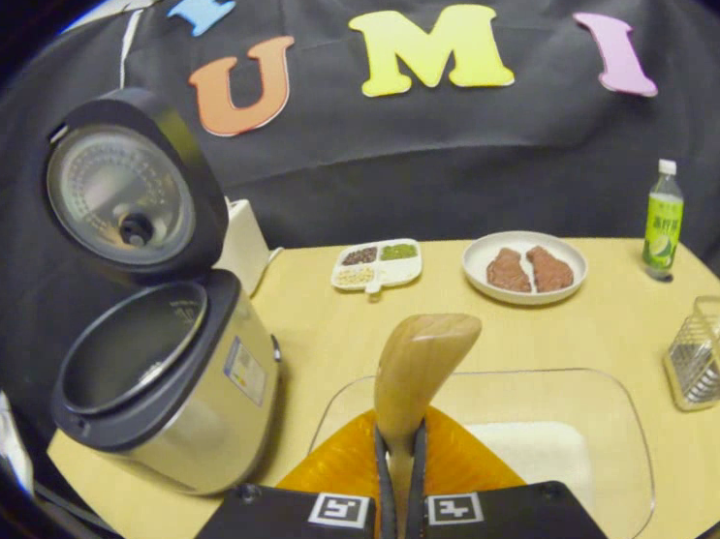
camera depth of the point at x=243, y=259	53.9 cm
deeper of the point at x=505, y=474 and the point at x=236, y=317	The point at x=236, y=317
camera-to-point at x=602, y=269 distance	40.5 cm
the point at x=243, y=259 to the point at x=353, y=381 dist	33.1 cm
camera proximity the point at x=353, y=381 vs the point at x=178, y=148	The point at x=178, y=148
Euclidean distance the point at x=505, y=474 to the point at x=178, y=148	30.5 cm
